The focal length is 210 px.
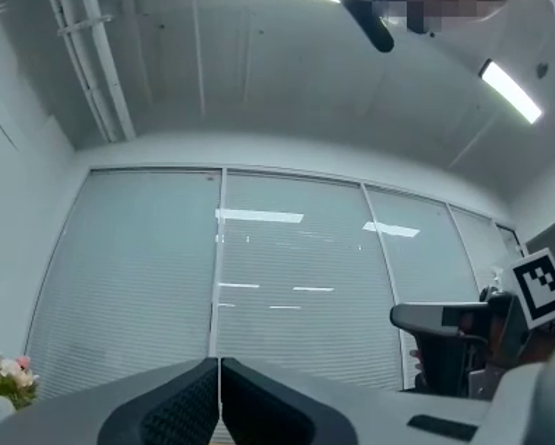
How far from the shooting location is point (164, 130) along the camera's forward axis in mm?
1714

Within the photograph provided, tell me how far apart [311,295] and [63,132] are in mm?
2317

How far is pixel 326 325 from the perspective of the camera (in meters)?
1.093

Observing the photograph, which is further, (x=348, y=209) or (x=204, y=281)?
(x=348, y=209)

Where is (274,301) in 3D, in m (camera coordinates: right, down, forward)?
(-0.003, 0.423, 1.097)

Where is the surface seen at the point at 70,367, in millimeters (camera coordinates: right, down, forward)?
(-1012, 718, 567)

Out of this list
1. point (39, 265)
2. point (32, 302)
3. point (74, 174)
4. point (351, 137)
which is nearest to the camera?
point (32, 302)

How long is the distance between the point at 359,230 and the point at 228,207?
3.075ft

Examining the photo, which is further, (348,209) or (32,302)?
(348,209)

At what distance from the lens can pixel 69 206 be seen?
1.055m

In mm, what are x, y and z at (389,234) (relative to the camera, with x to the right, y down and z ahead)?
(853, 70, 1606)

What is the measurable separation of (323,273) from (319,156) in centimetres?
111.3

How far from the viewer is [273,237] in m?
1.329

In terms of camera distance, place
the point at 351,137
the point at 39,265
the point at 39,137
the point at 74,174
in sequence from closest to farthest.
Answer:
the point at 39,265, the point at 39,137, the point at 74,174, the point at 351,137

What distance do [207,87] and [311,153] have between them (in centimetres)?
140.2

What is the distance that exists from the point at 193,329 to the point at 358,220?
134.0cm

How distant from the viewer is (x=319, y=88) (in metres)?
2.388

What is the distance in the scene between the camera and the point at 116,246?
101.9cm

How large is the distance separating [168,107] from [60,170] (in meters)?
1.283

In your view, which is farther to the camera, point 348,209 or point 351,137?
point 351,137

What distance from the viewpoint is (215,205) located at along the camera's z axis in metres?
1.367

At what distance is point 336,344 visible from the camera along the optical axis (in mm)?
1041

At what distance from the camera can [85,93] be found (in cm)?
108.8
